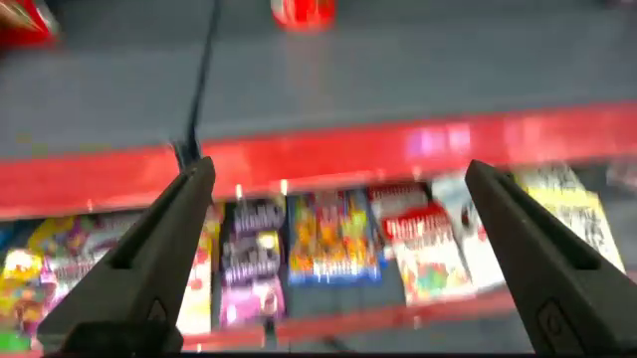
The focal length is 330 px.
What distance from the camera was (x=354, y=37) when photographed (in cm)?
31.0

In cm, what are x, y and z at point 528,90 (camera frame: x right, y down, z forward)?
(15.9, -7.3, 24.6)

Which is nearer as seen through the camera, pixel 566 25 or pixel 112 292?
pixel 112 292

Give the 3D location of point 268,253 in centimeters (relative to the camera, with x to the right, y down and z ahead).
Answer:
(-9.1, 12.0, 59.4)

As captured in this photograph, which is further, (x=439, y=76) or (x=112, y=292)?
(x=439, y=76)

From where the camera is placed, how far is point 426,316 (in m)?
0.56

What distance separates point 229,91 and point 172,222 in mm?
183

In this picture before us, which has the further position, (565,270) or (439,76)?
(439,76)

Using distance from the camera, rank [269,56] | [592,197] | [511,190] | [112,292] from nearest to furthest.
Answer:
1. [112,292]
2. [511,190]
3. [269,56]
4. [592,197]

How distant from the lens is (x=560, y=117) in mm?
237

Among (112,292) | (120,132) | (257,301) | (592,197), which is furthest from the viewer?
(592,197)

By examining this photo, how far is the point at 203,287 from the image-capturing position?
0.55 meters

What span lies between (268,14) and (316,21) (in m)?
0.06

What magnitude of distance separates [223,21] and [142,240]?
32.1cm

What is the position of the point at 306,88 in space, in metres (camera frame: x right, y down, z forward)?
(-0.010, -0.078, 0.255)

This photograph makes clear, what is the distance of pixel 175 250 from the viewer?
0.09 m

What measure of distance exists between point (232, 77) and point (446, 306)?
1.678 feet

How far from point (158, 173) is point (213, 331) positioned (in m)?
0.39

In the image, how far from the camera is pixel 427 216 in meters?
0.61

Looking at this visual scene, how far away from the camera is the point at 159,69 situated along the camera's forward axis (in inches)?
11.16

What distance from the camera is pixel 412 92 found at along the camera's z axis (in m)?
0.25

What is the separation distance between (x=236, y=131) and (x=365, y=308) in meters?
0.43

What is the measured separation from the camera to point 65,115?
0.795 ft
